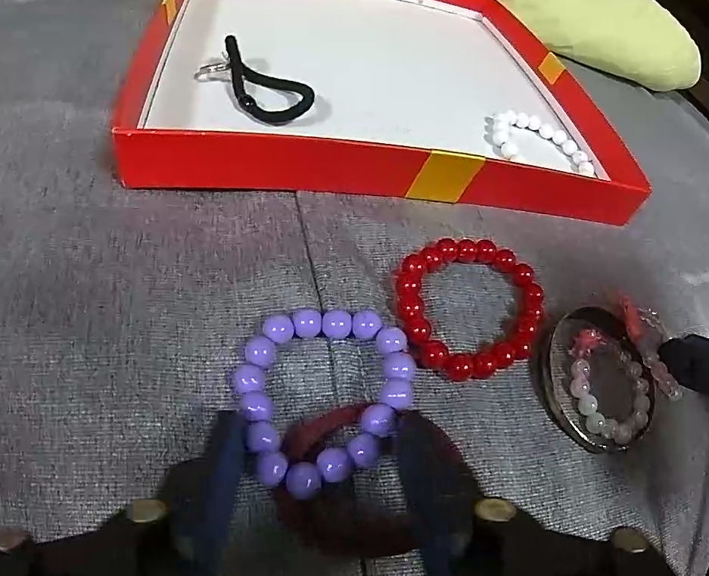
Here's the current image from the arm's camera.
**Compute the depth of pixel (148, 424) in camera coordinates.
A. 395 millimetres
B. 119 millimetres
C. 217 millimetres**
B

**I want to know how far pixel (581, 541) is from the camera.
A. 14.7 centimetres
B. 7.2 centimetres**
B

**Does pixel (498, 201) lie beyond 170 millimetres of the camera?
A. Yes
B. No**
A

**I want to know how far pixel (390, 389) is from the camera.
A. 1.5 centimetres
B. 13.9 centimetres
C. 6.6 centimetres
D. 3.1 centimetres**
B

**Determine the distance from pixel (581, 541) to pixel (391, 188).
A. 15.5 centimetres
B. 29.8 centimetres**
A

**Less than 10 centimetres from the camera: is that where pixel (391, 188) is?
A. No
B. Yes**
A

